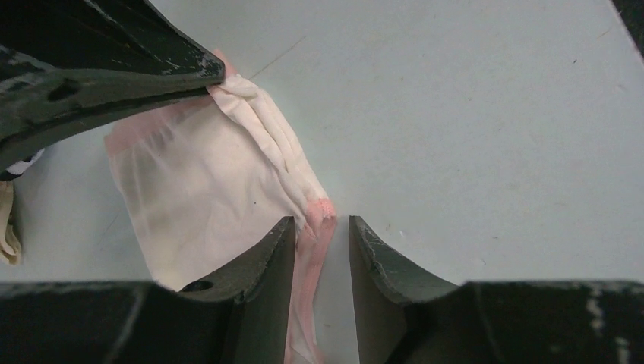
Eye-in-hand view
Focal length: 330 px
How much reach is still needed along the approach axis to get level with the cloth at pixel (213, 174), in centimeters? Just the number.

3.8

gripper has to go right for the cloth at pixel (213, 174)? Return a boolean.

False

